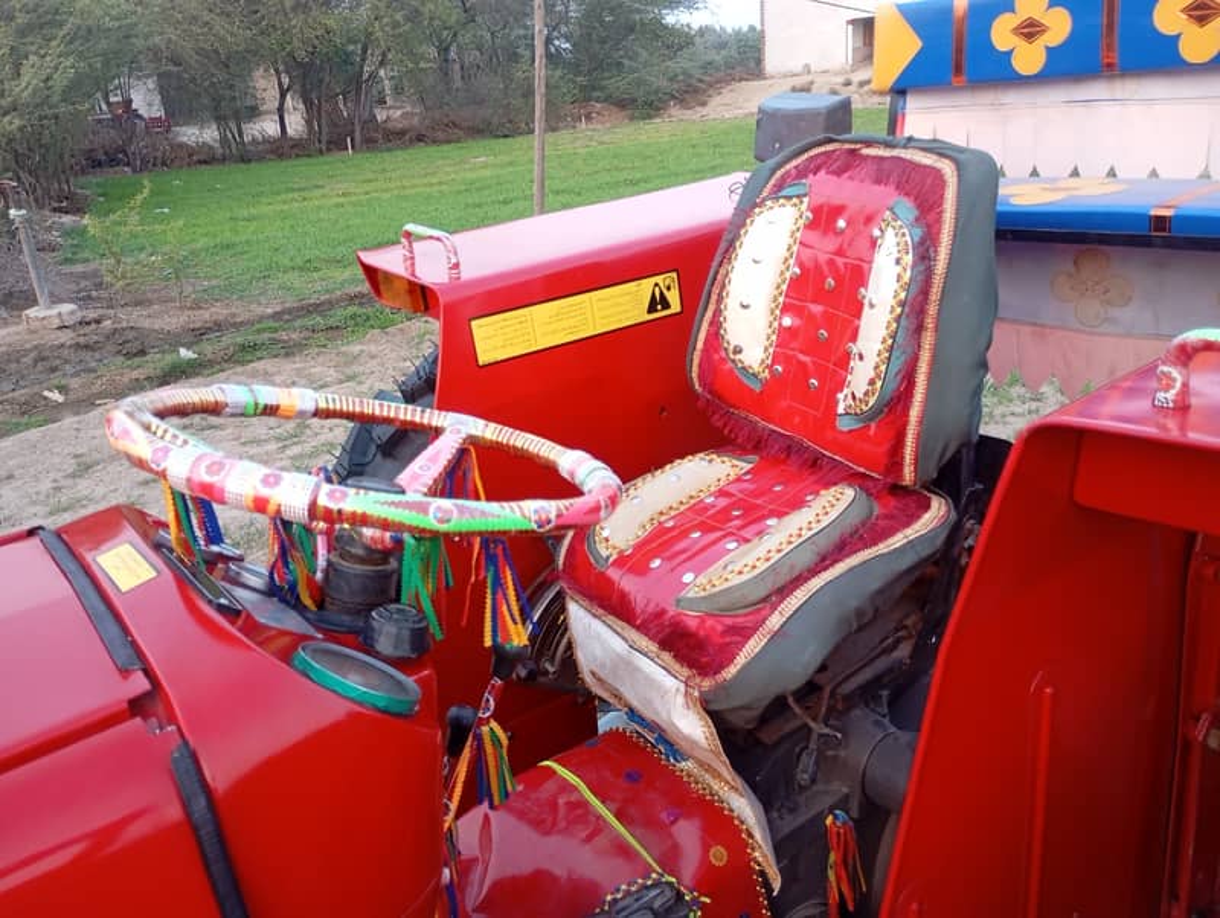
(1) Work out how long the colorful beaded steering wheel cover is. Answer in centimeters. No need to be exact. Spell it out.
Solution: Forty-one centimetres.
(2) Report the depth value at the tractor seat at (804, 436). Answer in centimeters. No need to be exact. Spell it out.
Solution: Two hundred three centimetres.
